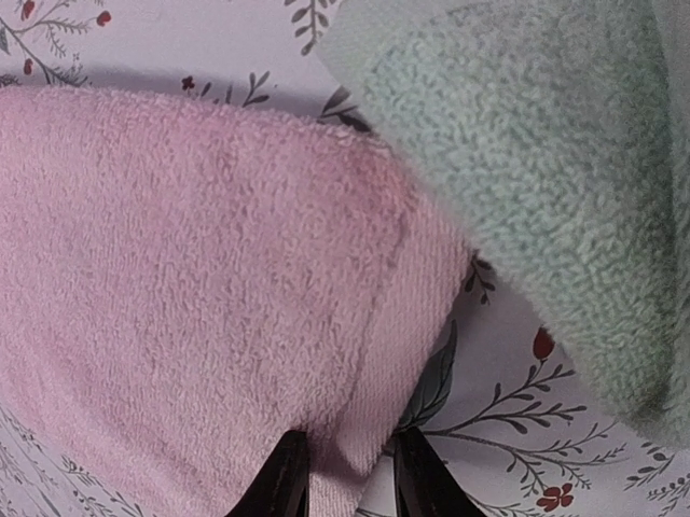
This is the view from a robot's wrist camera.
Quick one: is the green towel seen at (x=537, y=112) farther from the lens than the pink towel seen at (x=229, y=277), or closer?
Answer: closer
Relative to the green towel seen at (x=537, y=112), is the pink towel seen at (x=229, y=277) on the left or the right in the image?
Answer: left
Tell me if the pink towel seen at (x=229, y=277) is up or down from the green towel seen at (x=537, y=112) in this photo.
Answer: down
